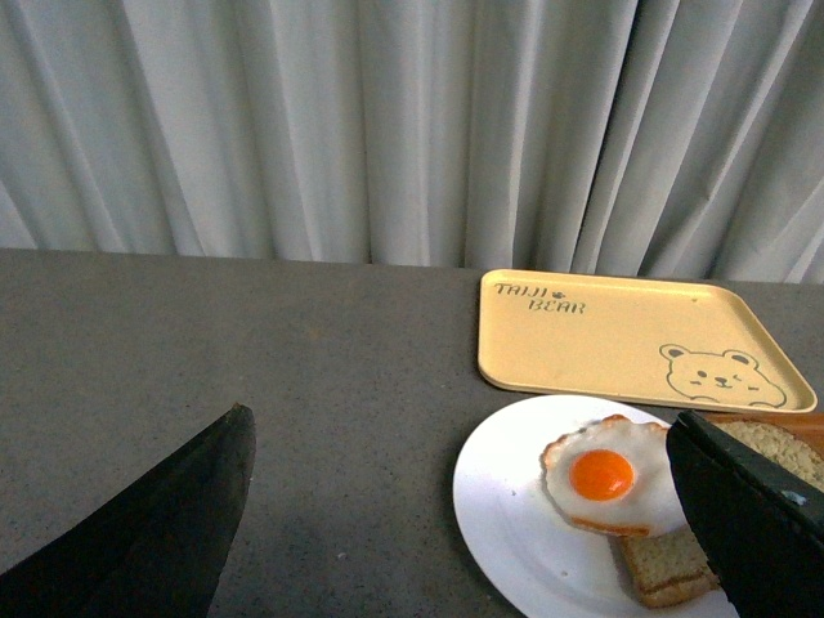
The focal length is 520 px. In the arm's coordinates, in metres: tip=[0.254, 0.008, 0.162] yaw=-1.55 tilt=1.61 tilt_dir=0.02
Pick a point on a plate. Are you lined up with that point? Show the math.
Plate: at (516, 504)
Going straight down, the gripper lands: below the image
Error right in the image ≈ 0.075 m
Error up in the image ≈ 0.186 m
Image right, in the arm's axes = (cos(yaw), sin(yaw)) = (cos(-1.55), sin(-1.55)) = (0.021, -1.000)
Image up, in the arm's axes = (-sin(yaw), cos(yaw)) = (1.000, 0.021)
Move = error right × image right + error up × image up = 0.075 × (0.021, -1.000) + 0.186 × (1.000, 0.021) = (0.188, -0.071) m
New position = tip + move = (0.254, 0.008) + (0.188, -0.071) = (0.442, -0.063) m
Length of the move = √(0.188² + (-0.071)²) = 0.201 m
Lined up (within 0.02 m)? 0.201 ≥ 0.02, so no
